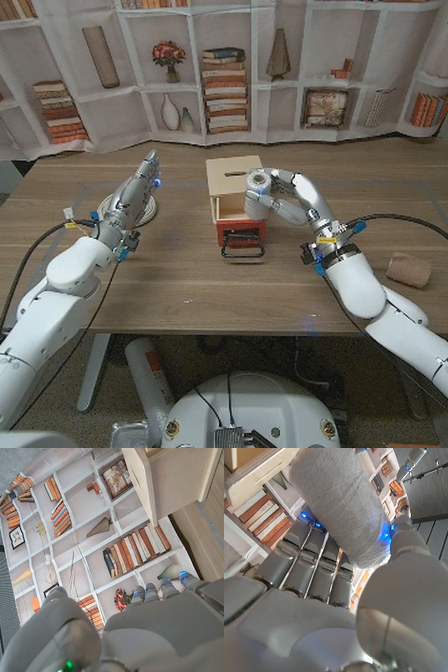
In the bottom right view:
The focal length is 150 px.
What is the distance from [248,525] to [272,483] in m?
0.163

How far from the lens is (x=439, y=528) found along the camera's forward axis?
1.896 meters

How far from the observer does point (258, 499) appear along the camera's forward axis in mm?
508

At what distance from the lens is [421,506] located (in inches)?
80.97

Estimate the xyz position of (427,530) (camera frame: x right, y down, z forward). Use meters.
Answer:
(1.277, -0.381, 2.006)

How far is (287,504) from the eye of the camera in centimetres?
56.9

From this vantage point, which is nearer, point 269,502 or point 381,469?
point 269,502

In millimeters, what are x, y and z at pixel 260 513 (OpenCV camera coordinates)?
(-257, -147, 516)

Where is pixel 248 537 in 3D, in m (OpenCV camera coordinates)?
(-0.287, -0.069, 0.501)

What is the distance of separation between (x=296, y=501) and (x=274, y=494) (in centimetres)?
9.1

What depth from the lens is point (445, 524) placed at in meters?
1.876

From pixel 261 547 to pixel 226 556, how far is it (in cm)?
10.1

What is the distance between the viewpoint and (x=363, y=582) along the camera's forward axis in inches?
34.07

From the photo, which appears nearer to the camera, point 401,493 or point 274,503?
point 274,503

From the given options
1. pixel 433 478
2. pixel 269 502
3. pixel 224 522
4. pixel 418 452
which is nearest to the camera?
pixel 418 452

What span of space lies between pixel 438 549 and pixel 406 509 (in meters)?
0.915

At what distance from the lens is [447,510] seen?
1876mm

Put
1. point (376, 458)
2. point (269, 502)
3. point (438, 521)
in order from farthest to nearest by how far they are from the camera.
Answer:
point (438, 521)
point (376, 458)
point (269, 502)

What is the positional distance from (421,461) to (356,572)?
1.696m

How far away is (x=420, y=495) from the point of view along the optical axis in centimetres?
196.3

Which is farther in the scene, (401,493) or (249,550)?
(401,493)

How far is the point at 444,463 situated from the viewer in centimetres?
159.3

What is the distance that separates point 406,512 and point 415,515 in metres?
1.287
